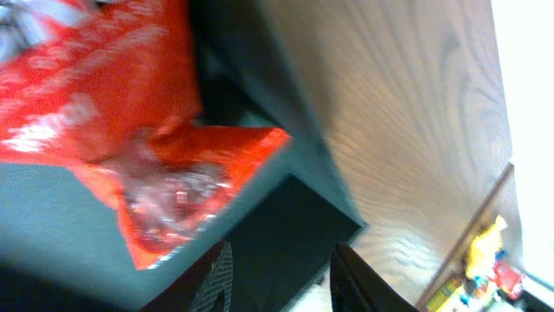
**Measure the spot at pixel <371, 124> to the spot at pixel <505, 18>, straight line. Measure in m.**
That's roughly 0.241 m.

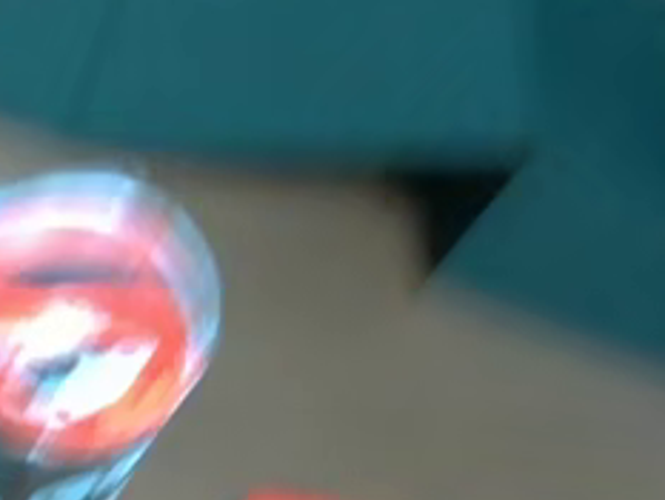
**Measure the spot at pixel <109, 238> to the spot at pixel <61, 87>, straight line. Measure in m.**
That's roughly 0.193 m.

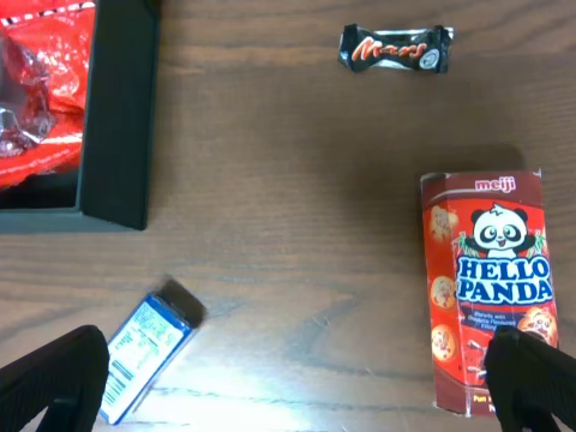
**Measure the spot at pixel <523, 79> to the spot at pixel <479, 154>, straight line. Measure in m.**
That's roughly 0.070 m.

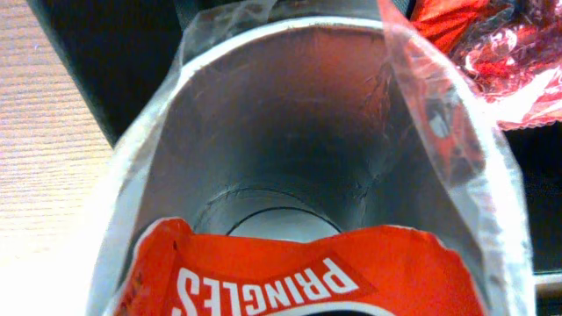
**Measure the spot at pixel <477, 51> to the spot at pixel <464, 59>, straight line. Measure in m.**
That's roughly 0.005 m.

